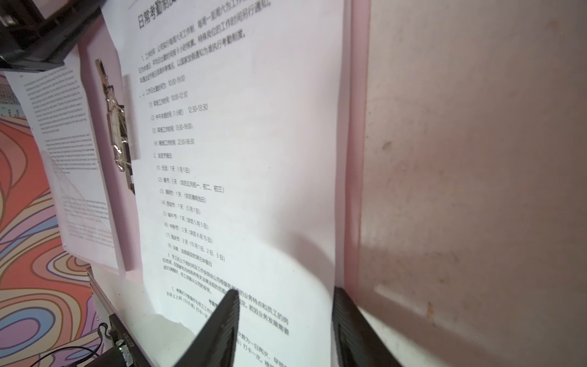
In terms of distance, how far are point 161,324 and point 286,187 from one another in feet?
0.905

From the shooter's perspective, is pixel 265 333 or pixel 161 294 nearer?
pixel 265 333

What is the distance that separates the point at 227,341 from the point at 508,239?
0.316 feet

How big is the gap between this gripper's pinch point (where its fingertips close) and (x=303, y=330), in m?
0.032

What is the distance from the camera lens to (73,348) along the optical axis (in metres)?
0.580

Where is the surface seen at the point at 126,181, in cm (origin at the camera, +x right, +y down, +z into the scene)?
(-16.4, -0.2, 21.7)

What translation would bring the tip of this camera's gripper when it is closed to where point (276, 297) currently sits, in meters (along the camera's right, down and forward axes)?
(-0.002, 0.010, 0.023)

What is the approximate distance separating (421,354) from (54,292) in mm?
818

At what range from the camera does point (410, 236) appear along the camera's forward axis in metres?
0.077

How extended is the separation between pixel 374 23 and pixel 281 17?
0.123ft

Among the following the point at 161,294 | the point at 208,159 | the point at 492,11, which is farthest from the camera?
the point at 161,294

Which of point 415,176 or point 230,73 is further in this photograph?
point 230,73

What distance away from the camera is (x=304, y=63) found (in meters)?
0.082

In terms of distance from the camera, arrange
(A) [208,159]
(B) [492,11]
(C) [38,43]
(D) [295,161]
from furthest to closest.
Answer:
(C) [38,43] > (A) [208,159] > (D) [295,161] > (B) [492,11]

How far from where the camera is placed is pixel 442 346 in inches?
3.05

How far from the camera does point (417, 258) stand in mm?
77

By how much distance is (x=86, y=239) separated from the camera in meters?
0.306

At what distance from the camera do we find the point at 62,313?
0.553 metres

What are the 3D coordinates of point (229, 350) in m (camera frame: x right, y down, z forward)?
(-0.020, 0.061, 0.080)

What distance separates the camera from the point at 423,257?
0.248 feet

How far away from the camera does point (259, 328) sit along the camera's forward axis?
0.131 m

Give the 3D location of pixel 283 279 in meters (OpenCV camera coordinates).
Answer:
(0.001, 0.049, 0.112)

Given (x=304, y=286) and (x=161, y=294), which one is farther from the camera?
(x=161, y=294)

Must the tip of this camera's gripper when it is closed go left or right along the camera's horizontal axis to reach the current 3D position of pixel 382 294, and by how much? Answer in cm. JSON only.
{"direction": "right", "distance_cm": 4.4}

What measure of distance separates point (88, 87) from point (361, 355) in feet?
1.057

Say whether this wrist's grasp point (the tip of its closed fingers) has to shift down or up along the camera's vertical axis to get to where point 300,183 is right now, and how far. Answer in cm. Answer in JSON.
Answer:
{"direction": "up", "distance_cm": 5.0}

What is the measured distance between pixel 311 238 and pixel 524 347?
0.242 ft
